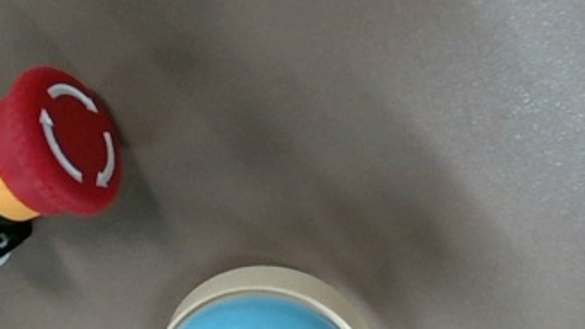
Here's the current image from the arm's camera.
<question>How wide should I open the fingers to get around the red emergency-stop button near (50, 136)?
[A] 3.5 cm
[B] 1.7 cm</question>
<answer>A</answer>
